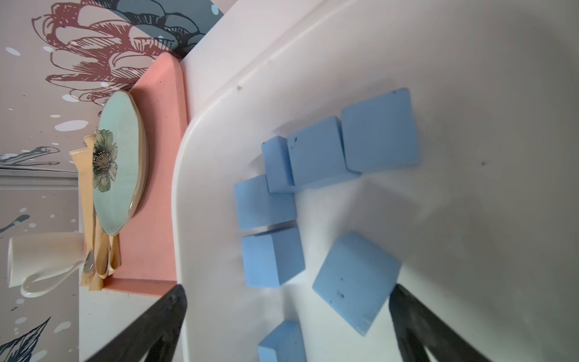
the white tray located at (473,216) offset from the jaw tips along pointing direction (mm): 15
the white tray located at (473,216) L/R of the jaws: right
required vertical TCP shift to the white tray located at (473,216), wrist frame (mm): up 31
